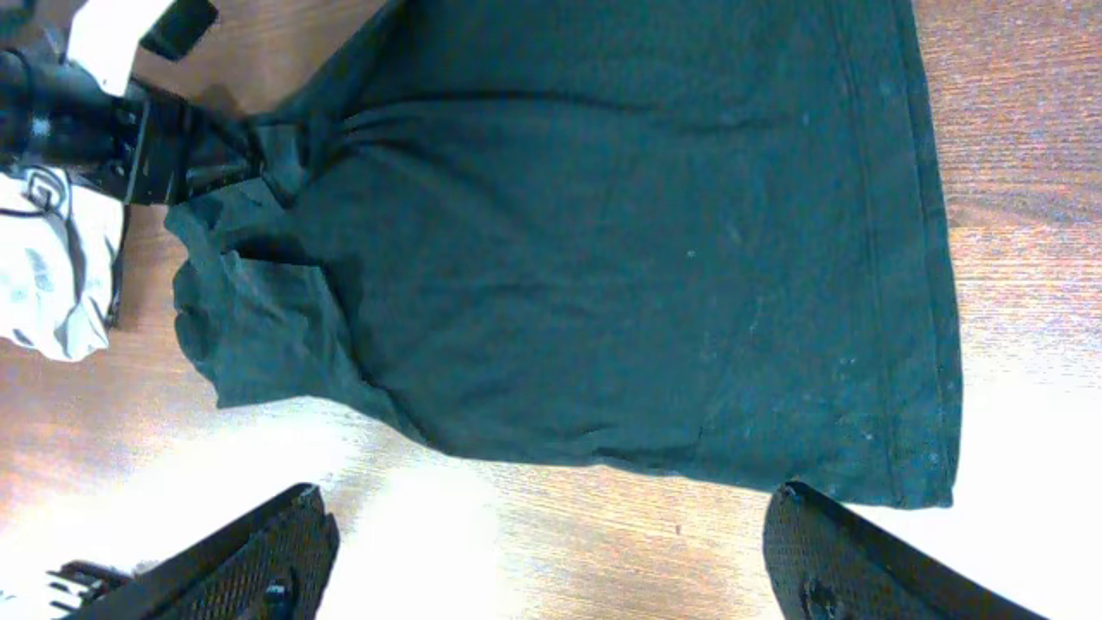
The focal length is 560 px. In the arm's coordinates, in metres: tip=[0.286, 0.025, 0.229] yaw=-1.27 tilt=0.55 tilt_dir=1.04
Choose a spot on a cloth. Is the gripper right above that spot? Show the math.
Cloth: at (591, 257)
Where the gripper would land: (710, 361)
Gap right in the picture ≈ -0.071 m
Gap up in the picture ≈ 0.060 m
Picture right, in the arm's axes = (cos(yaw), sin(yaw)) = (cos(-1.27), sin(-1.27)) = (0.296, -0.955)
Picture up, in the arm's axes = (-sin(yaw), cos(yaw)) = (0.955, 0.296)
Move = gap right × picture right + gap up × picture up = -0.071 × (0.296, -0.955) + 0.060 × (0.955, 0.296) = (0.036, 0.086) m
Target = tip + move = (0.286, 0.025) + (0.036, 0.086) = (0.322, 0.111) m
Length of the move = √(0.036² + 0.086²) = 0.093 m
Lined up (within 0.02 m)? 0.093 ≥ 0.02, so no
